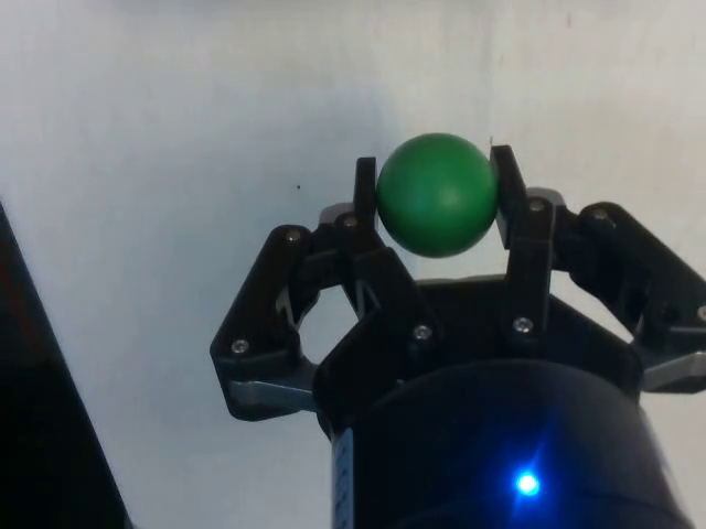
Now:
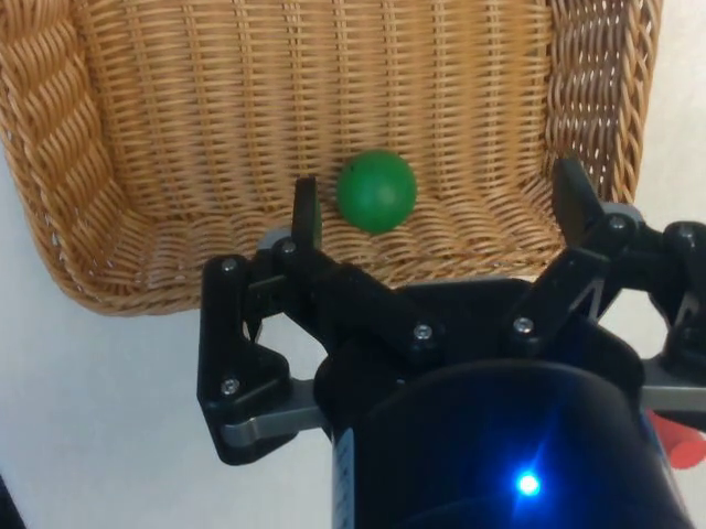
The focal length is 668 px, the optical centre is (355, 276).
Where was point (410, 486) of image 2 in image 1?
on the gripper
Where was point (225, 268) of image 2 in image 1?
moved
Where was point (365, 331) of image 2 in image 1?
moved
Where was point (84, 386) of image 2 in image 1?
[110, 128]
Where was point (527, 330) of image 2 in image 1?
moved
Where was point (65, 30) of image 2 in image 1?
out of view
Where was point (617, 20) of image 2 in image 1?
out of view
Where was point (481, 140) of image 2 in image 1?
out of view
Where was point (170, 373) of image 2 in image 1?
[210, 120]
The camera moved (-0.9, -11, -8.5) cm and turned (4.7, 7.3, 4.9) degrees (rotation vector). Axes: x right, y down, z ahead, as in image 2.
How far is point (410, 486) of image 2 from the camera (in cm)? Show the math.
Match in image 1: it moves with the camera, so can't triangulate
Depth ~ 10.6 cm
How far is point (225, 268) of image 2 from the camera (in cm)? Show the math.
Match in image 1: it moved, so can't triangulate
Depth ~ 17.5 cm
